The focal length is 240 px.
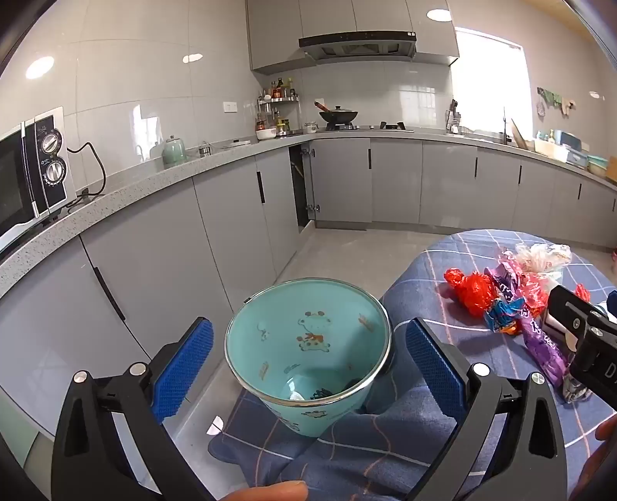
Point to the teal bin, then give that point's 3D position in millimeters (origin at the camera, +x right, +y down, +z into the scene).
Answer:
[309,347], at (1, 195, 453)

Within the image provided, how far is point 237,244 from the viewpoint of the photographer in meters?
0.93

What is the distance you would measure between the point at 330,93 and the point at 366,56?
52.3 cm

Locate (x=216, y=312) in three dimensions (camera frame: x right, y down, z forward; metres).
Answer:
(-0.340, 0.227, 0.814)

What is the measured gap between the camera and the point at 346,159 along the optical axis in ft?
5.48

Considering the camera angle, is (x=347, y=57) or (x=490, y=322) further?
(x=347, y=57)

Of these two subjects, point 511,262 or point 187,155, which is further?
point 187,155

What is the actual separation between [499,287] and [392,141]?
5.112 feet

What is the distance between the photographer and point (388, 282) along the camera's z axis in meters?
1.33

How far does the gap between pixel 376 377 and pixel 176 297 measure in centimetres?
59.7

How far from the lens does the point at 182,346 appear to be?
0.252 feet

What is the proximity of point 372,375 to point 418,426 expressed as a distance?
0.08m

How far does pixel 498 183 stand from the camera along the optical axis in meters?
1.35

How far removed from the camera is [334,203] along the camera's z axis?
6.154 feet

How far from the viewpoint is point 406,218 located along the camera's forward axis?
176.3cm

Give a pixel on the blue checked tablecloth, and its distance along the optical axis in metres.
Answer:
[444,301], 0.284 metres

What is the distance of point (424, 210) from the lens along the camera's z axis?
5.524 feet

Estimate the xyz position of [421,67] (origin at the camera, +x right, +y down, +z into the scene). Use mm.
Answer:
(1036, -1690, 1530)

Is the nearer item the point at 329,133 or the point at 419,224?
the point at 329,133
